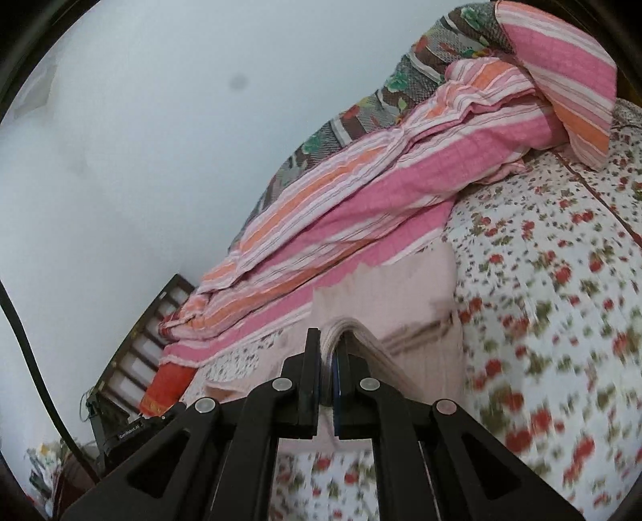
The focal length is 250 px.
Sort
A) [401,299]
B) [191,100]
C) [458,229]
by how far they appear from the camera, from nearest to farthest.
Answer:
[401,299], [458,229], [191,100]

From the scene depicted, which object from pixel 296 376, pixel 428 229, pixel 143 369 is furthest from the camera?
pixel 143 369

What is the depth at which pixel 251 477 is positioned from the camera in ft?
0.139

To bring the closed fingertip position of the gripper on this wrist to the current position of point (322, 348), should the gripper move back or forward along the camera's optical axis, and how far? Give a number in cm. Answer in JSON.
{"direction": "back", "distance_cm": 2.3}

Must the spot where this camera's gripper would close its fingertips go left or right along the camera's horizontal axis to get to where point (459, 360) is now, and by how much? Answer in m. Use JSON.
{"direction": "right", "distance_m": 0.133}

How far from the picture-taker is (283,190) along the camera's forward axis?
614mm

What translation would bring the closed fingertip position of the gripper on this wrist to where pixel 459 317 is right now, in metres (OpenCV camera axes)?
(0.156, 0.016, 0.129)

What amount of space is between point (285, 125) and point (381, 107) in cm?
29.7

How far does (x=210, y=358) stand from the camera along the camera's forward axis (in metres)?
0.820

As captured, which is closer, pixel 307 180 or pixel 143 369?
pixel 307 180

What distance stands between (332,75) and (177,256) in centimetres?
117.7

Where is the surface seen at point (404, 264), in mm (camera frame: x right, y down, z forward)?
(132, -14, 405)

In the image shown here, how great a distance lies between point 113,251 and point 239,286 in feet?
3.410

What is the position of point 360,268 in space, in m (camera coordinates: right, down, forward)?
(0.068, -0.009, 0.481)

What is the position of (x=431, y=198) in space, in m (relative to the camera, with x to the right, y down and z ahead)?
(0.193, -0.136, 0.410)

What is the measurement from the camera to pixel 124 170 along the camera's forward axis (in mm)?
900

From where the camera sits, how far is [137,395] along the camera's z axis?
0.846 meters

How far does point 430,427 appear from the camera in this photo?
0.064 m

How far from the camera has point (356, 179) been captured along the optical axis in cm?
45.0

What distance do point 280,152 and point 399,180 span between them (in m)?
0.449

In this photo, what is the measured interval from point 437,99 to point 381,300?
1.372 feet

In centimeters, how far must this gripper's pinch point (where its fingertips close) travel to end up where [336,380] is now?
4.5

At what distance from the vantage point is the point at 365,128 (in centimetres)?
50.6

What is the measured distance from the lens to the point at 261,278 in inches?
25.48

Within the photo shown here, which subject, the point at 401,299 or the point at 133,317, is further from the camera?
the point at 133,317

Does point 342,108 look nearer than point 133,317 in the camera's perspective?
Yes

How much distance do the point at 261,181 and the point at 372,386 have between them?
827 mm
